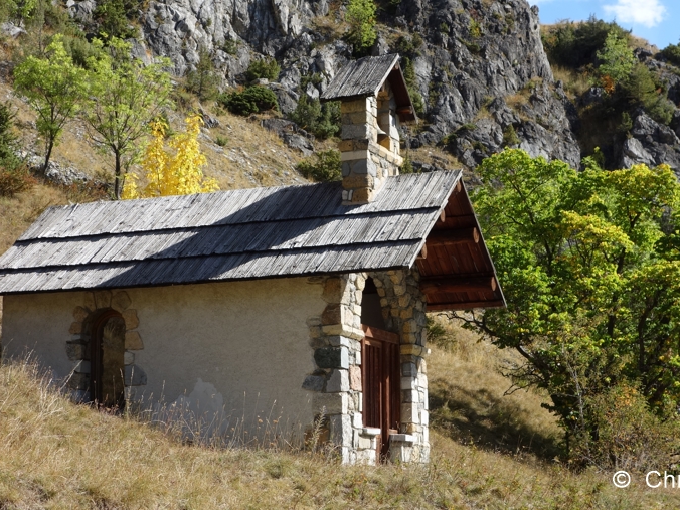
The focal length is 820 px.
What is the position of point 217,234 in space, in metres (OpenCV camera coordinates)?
(-1.82, -0.30, 12.32)

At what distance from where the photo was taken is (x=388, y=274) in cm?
1270

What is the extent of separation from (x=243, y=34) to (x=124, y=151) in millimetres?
26440

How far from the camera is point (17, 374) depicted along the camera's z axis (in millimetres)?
10629

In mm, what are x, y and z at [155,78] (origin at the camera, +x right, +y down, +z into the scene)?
(-5090, -4860, 22883)

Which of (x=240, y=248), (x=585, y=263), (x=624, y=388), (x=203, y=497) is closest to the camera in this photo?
(x=203, y=497)

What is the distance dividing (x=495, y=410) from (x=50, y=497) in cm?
1607

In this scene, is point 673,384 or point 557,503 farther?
point 673,384

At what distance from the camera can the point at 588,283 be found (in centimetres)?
1652

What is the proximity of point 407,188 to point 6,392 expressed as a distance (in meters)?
5.99

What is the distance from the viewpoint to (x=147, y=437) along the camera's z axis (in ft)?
32.8

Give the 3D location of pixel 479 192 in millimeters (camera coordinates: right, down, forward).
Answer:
(3563, -1595, 20902)

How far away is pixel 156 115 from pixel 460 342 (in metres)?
11.5

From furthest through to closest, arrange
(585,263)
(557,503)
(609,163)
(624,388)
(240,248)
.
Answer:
(609,163)
(585,263)
(624,388)
(240,248)
(557,503)

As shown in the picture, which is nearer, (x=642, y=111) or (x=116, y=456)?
(x=116, y=456)

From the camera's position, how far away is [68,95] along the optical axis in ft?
73.6

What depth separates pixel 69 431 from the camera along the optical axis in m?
9.19

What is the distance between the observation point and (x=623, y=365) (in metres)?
15.8

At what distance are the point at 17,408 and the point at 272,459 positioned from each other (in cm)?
288

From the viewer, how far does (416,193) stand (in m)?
11.8

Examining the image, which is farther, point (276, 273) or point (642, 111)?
point (642, 111)

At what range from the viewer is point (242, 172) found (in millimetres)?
33599

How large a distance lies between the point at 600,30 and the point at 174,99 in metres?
36.3
